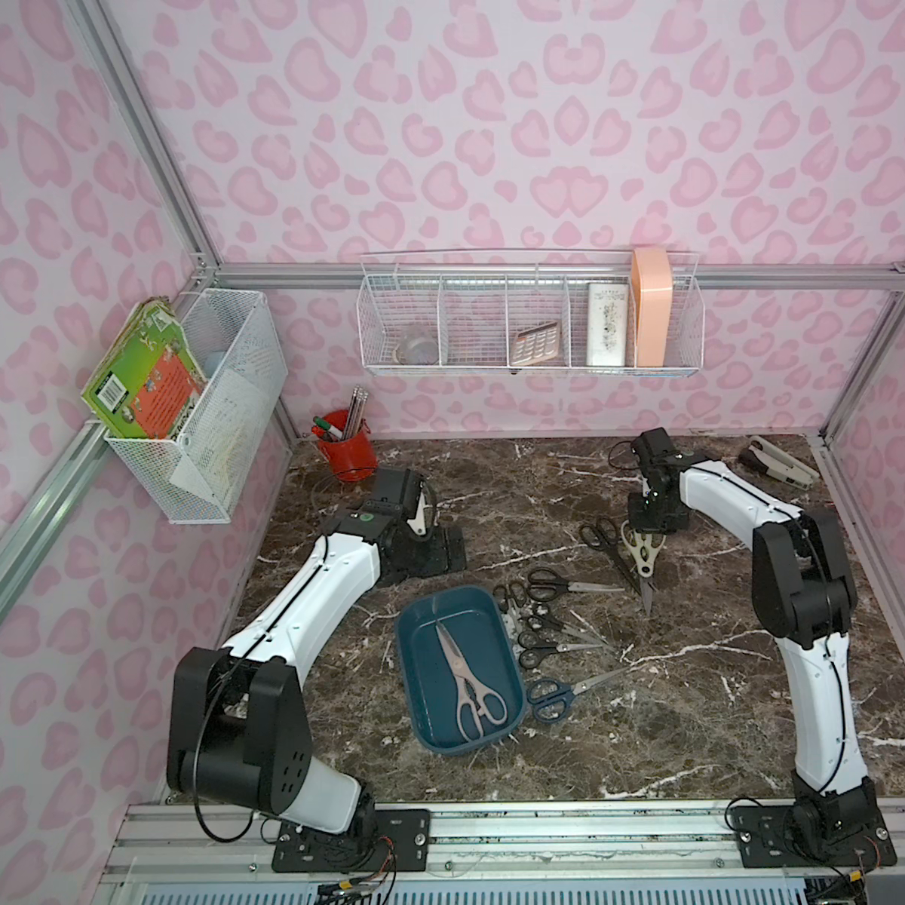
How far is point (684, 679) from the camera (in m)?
0.89
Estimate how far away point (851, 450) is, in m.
1.22
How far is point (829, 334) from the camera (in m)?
1.09
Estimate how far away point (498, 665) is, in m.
0.90
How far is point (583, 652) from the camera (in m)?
0.92
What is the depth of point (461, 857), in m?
0.74
